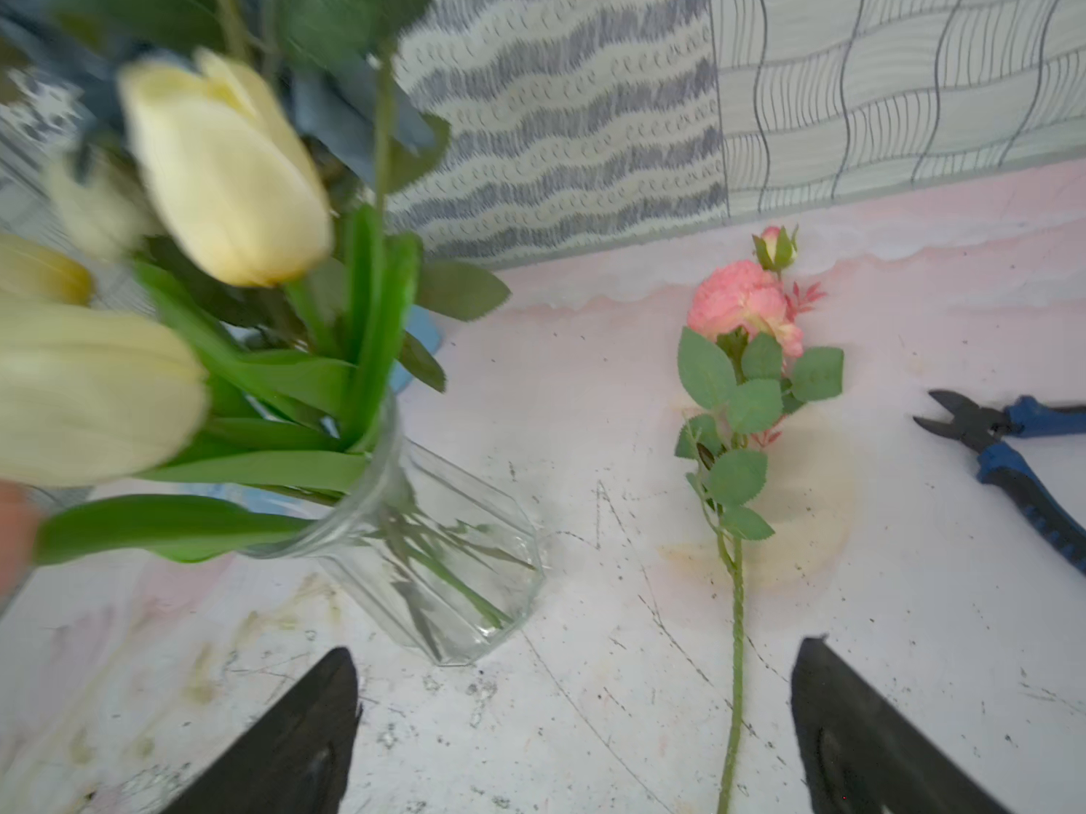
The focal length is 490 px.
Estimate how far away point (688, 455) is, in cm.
33.0
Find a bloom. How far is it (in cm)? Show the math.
Pixel: (231, 182)
Opposite edges: (152, 201), (292, 131)
Size in the image = √((292 − 152)² + (201 − 131)²) = 157 px
Actual size ≈ 3.3 cm
Depth = focal length × actual size ÷ size in the image = 490 × 3.3 ÷ 157 = 10.3 cm
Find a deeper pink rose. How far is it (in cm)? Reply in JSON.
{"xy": [736, 298], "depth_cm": 32.9}
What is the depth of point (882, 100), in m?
0.419
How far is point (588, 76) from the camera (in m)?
0.441
